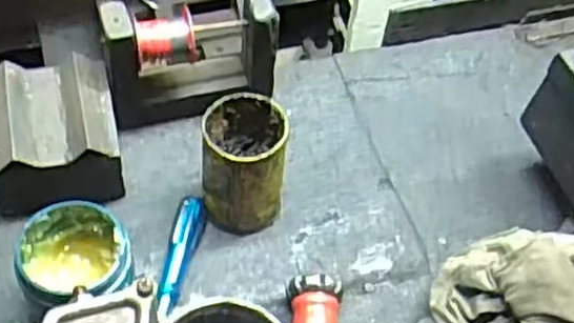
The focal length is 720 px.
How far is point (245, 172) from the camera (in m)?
0.628
